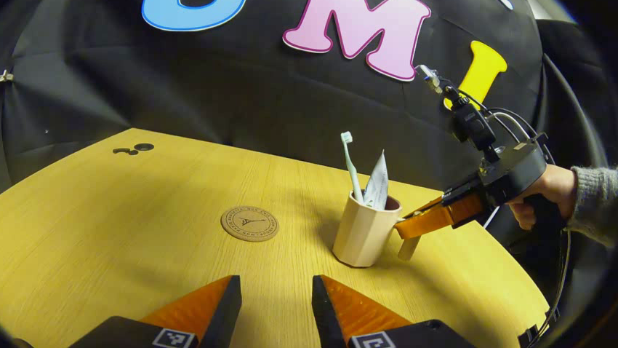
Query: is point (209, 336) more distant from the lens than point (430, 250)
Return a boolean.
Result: False
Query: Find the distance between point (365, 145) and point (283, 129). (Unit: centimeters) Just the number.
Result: 24.4
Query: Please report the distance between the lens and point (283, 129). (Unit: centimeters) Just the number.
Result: 63.8
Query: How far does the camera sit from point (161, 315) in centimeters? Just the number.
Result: 7.7
